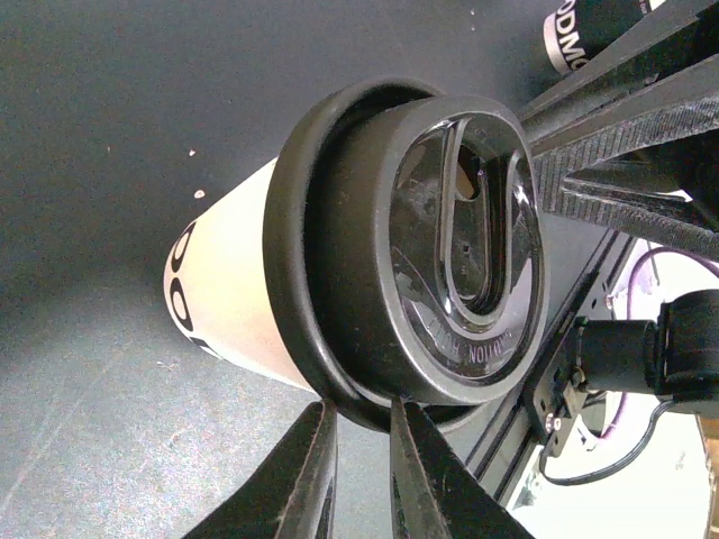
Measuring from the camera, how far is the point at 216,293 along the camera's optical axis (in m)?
0.119

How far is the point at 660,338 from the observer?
339 mm

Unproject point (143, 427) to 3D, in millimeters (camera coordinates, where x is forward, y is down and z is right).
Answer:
(162, 57, -81)

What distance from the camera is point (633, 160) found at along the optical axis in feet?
0.494

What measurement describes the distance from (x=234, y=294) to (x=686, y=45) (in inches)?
5.64

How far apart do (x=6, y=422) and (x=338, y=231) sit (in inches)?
5.15

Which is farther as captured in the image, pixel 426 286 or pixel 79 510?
pixel 79 510

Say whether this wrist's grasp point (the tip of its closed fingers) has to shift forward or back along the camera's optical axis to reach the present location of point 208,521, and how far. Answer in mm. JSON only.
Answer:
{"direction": "back", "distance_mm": 44}

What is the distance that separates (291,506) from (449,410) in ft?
0.196

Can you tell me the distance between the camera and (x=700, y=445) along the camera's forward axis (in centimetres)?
68.9

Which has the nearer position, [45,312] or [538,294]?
[538,294]

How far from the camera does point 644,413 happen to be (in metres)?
0.513

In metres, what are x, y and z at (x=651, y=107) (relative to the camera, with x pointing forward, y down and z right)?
(0.109, -0.042, 0.073)

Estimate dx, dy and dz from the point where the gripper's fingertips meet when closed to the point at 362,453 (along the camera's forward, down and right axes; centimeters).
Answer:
(13.6, 6.2, 0.0)

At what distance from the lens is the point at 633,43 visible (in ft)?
0.419

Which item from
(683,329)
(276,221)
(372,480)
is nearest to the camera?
(276,221)

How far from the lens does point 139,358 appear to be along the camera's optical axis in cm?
16.3

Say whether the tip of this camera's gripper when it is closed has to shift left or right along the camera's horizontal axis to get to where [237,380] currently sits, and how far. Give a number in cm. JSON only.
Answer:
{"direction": "left", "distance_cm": 5.4}

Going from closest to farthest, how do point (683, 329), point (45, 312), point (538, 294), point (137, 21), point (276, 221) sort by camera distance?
point (276, 221)
point (538, 294)
point (45, 312)
point (137, 21)
point (683, 329)

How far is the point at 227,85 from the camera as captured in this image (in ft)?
0.648

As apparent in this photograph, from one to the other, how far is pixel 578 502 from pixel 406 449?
40.6cm

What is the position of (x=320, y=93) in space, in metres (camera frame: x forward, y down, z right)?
(0.234, -0.095, -0.022)

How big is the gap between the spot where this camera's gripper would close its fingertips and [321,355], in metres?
0.023

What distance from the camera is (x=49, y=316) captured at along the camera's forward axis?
0.146 metres

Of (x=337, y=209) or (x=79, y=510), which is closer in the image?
(x=337, y=209)

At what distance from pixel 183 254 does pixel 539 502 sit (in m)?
0.335

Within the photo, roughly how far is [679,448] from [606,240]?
1.140 feet
